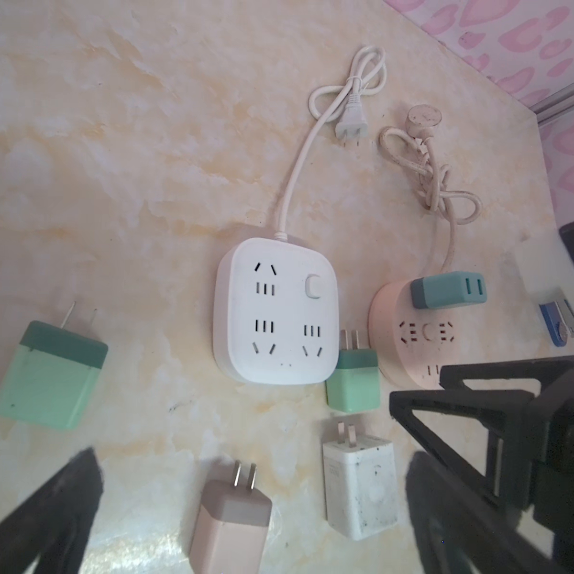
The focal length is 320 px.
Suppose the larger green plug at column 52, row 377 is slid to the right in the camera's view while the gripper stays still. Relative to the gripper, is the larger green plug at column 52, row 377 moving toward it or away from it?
Toward it.
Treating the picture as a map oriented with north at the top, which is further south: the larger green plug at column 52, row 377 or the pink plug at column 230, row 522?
The pink plug.
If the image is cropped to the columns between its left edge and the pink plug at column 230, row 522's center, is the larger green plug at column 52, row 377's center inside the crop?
Yes.
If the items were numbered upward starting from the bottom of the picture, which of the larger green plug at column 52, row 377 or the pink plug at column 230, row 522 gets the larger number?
The larger green plug.
